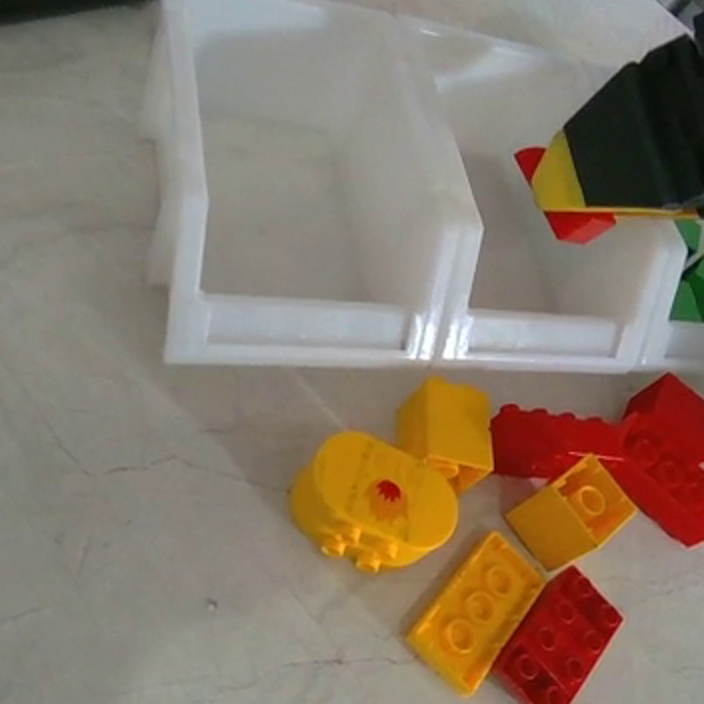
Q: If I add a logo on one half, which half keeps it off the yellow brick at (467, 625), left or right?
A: Left.
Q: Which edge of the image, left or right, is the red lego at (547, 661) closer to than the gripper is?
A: Right.
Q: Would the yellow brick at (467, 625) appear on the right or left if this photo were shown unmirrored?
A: Right.
